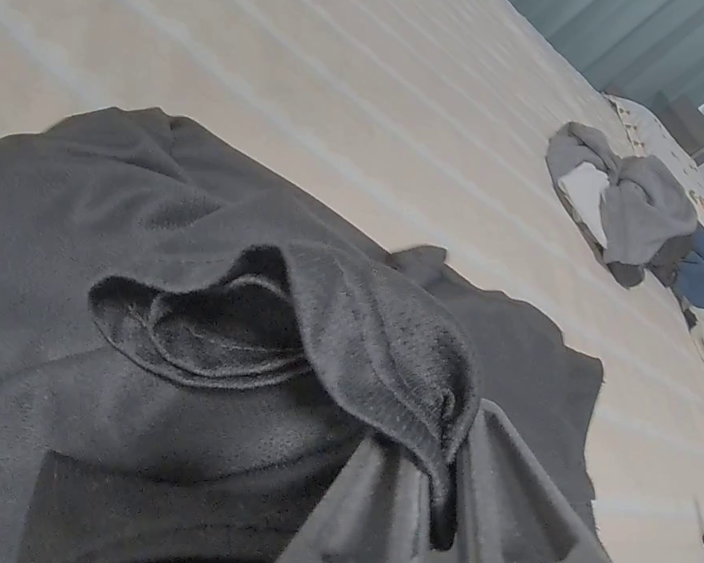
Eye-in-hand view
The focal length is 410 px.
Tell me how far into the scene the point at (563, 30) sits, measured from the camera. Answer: About 1255 mm
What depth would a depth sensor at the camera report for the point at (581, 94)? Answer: About 898 mm
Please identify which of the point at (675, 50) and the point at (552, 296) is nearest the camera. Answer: The point at (552, 296)
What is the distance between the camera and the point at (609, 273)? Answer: About 440 mm
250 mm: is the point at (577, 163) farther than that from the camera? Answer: Yes
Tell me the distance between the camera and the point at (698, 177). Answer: About 991 mm
